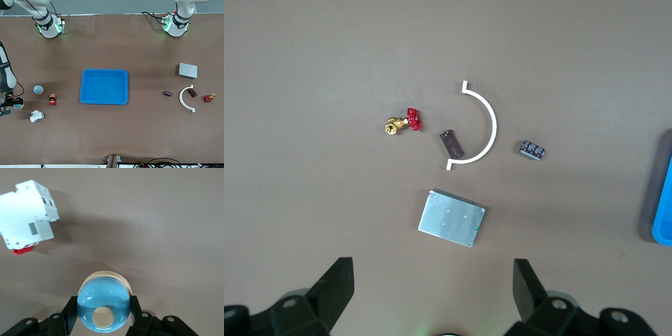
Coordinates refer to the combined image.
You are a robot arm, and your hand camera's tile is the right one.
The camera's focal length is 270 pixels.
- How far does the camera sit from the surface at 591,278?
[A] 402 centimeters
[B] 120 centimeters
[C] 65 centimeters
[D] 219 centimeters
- C
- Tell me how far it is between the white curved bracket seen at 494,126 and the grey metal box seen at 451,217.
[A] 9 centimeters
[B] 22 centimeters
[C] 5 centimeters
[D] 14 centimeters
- B
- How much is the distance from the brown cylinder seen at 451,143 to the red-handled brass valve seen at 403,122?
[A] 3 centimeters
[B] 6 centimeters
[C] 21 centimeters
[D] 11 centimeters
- D
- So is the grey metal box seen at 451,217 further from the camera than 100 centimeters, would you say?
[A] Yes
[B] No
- B
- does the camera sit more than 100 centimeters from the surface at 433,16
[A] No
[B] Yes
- A
